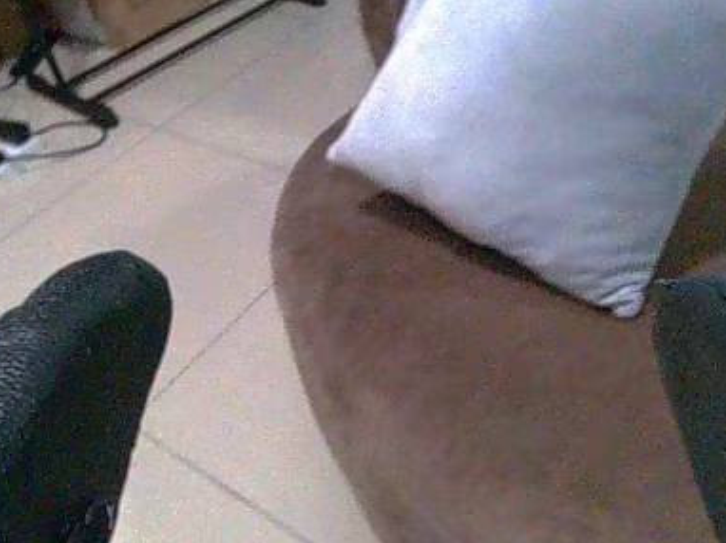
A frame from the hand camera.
- depth to the point at (595, 287): 54.7 cm
- the point at (379, 95) z-depth: 59.5 cm
- the point at (318, 177) depth: 77.0 cm
- farthest of the point at (504, 50) and the point at (700, 359): the point at (504, 50)
- the point at (550, 97) range from camera: 51.1 cm
- lens-to-point at (592, 380) distance: 52.8 cm
- the point at (318, 177) to the point at (504, 50) straight line: 29.4 cm
